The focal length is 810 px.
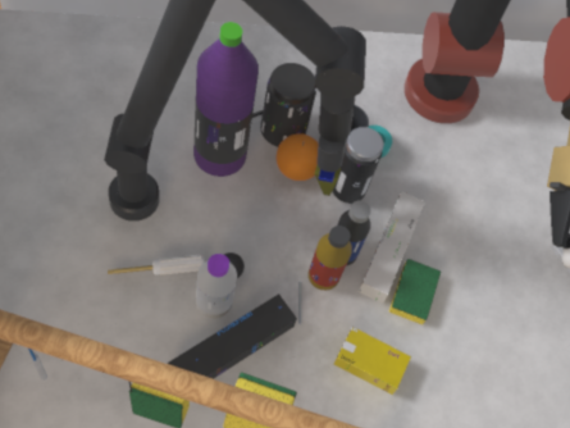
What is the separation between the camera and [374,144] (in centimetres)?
123.5

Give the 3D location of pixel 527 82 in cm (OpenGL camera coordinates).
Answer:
(46.1, 25.0, -152.3)

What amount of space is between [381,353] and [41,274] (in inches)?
20.30

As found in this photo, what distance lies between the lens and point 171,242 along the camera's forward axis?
128.0 cm

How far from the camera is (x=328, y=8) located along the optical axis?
1606 millimetres

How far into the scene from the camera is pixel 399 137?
4.680 feet

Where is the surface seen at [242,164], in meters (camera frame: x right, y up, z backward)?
(-0.069, 0.082, -1.353)

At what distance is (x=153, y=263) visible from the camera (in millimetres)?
1238

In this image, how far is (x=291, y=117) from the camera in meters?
1.30

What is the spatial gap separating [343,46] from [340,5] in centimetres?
69.8

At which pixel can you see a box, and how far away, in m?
[391, 247], 1.280 m

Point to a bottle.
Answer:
(224,103)

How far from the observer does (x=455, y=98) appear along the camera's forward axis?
1432mm

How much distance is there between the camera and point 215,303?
3.860 ft

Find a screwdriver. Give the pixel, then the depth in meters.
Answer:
(167, 265), 1.236 meters

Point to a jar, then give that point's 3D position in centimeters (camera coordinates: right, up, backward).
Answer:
[287, 103], at (0.4, 17.3, -127.3)
